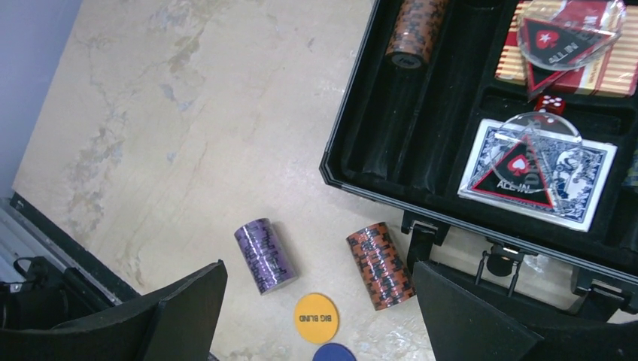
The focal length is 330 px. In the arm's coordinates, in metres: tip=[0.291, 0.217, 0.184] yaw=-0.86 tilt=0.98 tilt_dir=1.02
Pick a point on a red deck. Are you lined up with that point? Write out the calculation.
Red deck: at (603, 75)
Going straight down, the gripper lands at: (387, 254)
Gap right in the picture: about 0.163 m
Gap up in the picture: about 0.129 m
Picture right, in the arm's axes = (cos(yaw), sin(yaw)) = (cos(-0.86), sin(-0.86)) = (0.652, -0.758)
Picture up, in the arm's axes = (-sin(yaw), cos(yaw)) = (0.758, 0.652)
Move = gap right * picture right + gap up * picture up = 0.163 * (0.652, -0.758) + 0.129 * (0.758, 0.652) = (0.204, -0.039) m
Goal = tip + move = (0.291, 0.217) + (0.204, -0.039) = (0.495, 0.178) m
Length of the move = sqrt(0.204^2 + (-0.039)^2) = 0.208 m
Lined up (within 0.02 m)? 0.208 >= 0.02, so no
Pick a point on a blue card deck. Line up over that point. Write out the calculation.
Blue card deck: at (583, 192)
Going straight down, the gripper lands at: (387, 254)
Gap right in the picture: about 0.143 m
Gap up in the picture: about 0.045 m
Picture right, in the arm's axes = (cos(yaw), sin(yaw)) = (cos(-0.86), sin(-0.86)) = (0.652, -0.758)
Picture up, in the arm's axes = (-sin(yaw), cos(yaw)) = (0.758, 0.652)
Move = gap right * picture right + gap up * picture up = 0.143 * (0.652, -0.758) + 0.045 * (0.758, 0.652) = (0.127, -0.079) m
Goal = tip + move = (0.291, 0.217) + (0.127, -0.079) = (0.418, 0.138) m
Length of the move = sqrt(0.127^2 + (-0.079)^2) = 0.150 m
Lined up before moving (within 0.02 m)? 0.150 >= 0.02, so no
